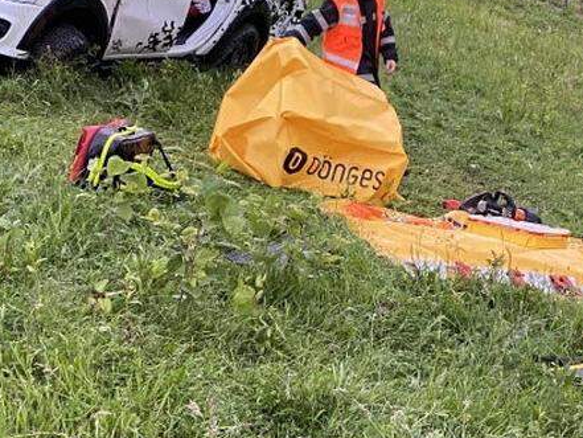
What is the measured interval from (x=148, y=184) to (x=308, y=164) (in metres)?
1.87

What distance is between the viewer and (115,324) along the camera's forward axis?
2.95 m

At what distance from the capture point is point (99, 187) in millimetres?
4277

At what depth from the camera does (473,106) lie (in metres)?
9.78

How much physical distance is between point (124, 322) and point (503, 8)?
50.0 feet

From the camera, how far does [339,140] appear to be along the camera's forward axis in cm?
595

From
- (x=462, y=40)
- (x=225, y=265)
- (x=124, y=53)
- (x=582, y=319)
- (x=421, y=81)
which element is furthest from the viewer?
(x=462, y=40)

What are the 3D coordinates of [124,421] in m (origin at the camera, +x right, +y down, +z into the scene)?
(-0.46, 0.57, 2.44)

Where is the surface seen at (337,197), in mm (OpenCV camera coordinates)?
(342, -149, 5986)

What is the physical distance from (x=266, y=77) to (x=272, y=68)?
0.08 m

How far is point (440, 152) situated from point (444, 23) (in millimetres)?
5558

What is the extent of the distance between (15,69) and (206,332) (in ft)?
11.8

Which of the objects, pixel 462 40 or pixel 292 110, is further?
pixel 462 40

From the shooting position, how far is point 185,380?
272 cm

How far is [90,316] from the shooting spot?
9.83 ft

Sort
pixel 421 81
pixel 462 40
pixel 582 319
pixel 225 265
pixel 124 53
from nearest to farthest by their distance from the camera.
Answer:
pixel 225 265 < pixel 582 319 < pixel 124 53 < pixel 421 81 < pixel 462 40

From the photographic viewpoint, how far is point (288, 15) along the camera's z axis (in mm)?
8868

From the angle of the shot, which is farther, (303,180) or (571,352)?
(303,180)

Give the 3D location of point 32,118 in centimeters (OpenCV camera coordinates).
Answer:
(-161, -63, 561)

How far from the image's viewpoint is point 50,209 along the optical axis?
153 inches

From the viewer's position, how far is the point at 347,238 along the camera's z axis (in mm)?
4638

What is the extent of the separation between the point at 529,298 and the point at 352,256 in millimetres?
1018
